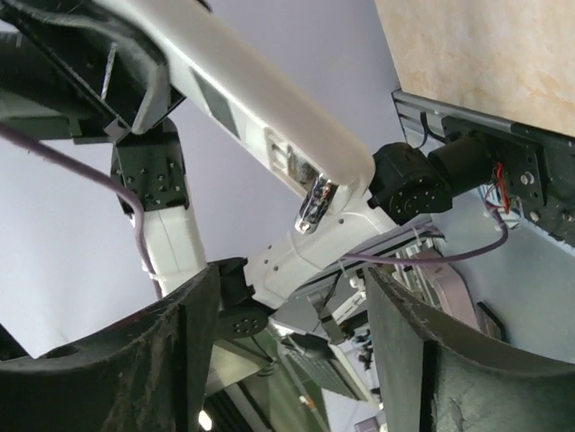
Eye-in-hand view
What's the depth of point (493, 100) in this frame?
16.1 inches.

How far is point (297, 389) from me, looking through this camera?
161.6 inches.

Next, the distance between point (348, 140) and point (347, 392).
39.9 inches.

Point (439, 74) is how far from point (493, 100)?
4.6 inches.

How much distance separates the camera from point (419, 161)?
17.2 inches.

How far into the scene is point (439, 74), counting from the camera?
20.0 inches.

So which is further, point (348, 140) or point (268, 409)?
Point (268, 409).

